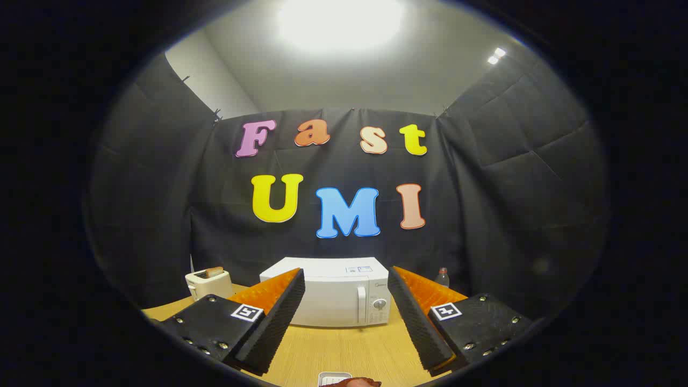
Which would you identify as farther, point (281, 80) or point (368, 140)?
point (281, 80)

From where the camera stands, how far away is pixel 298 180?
943 millimetres

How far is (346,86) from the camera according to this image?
1.873m

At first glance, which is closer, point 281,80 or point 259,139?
point 259,139

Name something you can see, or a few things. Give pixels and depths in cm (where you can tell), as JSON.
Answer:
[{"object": "clear bottle", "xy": [442, 276]}, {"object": "vertical handle", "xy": [362, 305], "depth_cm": 41.5}, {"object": "cream toaster", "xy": [207, 282]}, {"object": "wooden desk", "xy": [344, 352]}, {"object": "small white tray", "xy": [333, 378]}]

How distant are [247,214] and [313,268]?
57.5 centimetres

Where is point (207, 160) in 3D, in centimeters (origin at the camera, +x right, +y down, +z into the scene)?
(-92.7, -30.1, 84.6)

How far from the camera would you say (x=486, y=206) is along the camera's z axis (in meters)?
0.676

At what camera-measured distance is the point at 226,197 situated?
2.786 feet

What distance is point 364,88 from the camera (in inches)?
73.74

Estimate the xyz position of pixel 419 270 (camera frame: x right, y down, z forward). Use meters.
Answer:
(0.385, 0.435, 0.836)

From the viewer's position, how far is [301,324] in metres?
0.429

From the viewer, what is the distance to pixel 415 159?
1.024m

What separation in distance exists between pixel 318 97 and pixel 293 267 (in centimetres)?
247.1

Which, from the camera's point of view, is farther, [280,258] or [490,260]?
[280,258]

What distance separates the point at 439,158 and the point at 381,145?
15.39 inches

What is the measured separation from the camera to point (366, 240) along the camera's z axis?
0.897 meters

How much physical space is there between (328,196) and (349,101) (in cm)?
196.7
